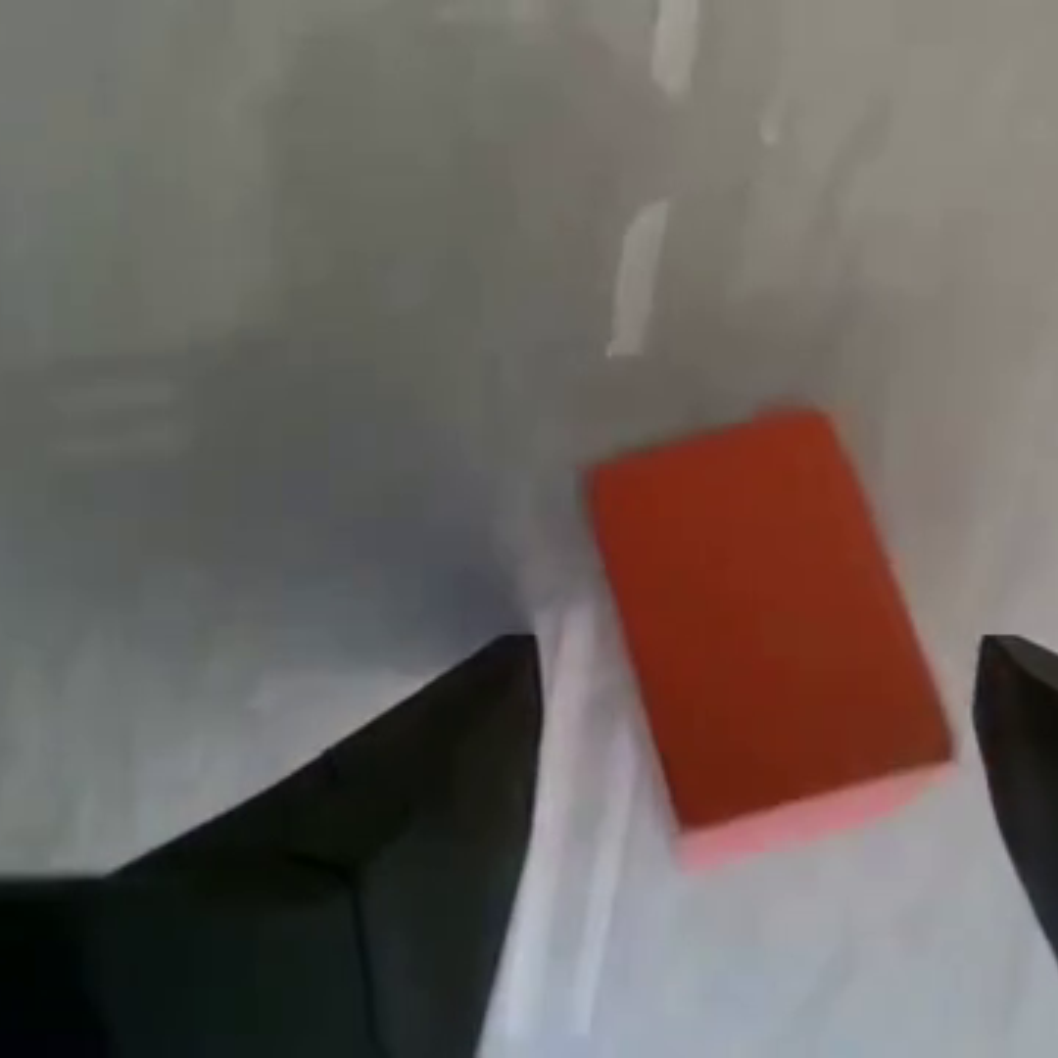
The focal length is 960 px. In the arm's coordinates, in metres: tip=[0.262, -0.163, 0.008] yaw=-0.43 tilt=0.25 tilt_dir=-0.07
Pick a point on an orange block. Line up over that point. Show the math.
Orange block: pixel (771, 645)
Going straight down, the gripper lands at: (746, 687)
Error right in the image: about 0.002 m
Error up in the image: about 0.006 m
Image right, in the arm's axes = (cos(yaw), sin(yaw)) = (cos(-0.43), sin(-0.43)) = (0.909, -0.417)
Image up, in the arm's axes = (-sin(yaw), cos(yaw)) = (0.417, 0.909)
Move = error right * image right + error up * image up = 0.002 * (0.909, -0.417) + 0.006 * (0.417, 0.909) = (0.004, 0.005) m
Target = tip + move = (0.262, -0.163) + (0.004, 0.005) = (0.266, -0.158) m
Length of the move = sqrt(0.004^2 + 0.005^2) = 0.006 m
Already lined up (within 0.02 m)? 0.006 < 0.02, so yes
